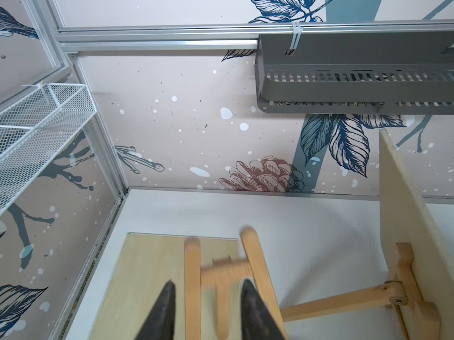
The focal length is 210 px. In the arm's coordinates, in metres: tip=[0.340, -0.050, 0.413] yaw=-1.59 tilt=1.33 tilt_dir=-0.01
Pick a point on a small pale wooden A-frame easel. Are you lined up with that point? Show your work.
Small pale wooden A-frame easel: at (446, 330)
Spot straight below the gripper: below the image
Error right in the image ~ 0.234 m
Error up in the image ~ 0.021 m
Image right, in the arm's axes = (cos(yaw), sin(yaw)) = (cos(-1.59), sin(-1.59)) = (-0.019, -1.000)
Image up, in the arm's axes = (-sin(yaw), cos(yaw)) = (1.000, -0.019)
Move = error right * image right + error up * image up = 0.234 * (-0.019, -1.000) + 0.021 * (1.000, -0.019) = (0.017, -0.234) m
New position = tip + move = (0.340, -0.050) + (0.017, -0.234) = (0.357, -0.284) m
Distance to move = sqrt(0.017**2 + (-0.234)**2) = 0.235 m
Lined up (within 0.02 m)? 0.235 >= 0.02, so no
